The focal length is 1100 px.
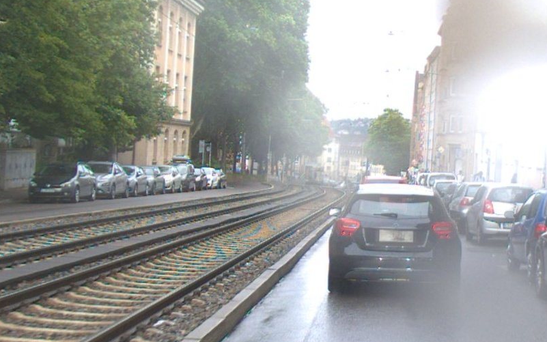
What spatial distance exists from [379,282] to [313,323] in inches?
86.3

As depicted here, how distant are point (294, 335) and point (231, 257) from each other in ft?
32.6

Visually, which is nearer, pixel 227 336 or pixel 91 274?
pixel 227 336

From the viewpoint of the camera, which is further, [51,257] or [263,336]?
[51,257]

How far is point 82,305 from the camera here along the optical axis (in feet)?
42.2

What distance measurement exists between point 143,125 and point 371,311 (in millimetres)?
52853

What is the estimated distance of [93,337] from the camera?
10.9 meters

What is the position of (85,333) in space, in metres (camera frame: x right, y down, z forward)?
(-1.77, 1.48, 10.79)

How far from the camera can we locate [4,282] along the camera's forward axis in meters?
13.5

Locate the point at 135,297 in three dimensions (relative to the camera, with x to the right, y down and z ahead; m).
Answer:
(-1.70, 1.51, 14.02)

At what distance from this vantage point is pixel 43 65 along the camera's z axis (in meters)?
40.1

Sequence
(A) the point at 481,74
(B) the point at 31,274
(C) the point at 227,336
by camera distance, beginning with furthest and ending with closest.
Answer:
(A) the point at 481,74, (B) the point at 31,274, (C) the point at 227,336

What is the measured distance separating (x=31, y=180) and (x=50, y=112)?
10347mm

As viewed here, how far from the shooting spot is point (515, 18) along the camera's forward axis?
59430mm

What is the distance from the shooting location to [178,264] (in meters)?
18.6

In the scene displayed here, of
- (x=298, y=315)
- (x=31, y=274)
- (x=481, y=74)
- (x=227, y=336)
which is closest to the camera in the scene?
(x=227, y=336)

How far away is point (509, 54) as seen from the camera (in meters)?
60.9

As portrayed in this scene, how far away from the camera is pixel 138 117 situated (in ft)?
214

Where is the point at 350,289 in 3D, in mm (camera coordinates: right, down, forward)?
(968, 1425, 13858)

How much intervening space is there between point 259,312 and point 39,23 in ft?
93.6

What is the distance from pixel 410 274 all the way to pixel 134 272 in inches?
185

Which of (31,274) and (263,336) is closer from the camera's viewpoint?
(263,336)

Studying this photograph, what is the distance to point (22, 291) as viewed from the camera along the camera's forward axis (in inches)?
540
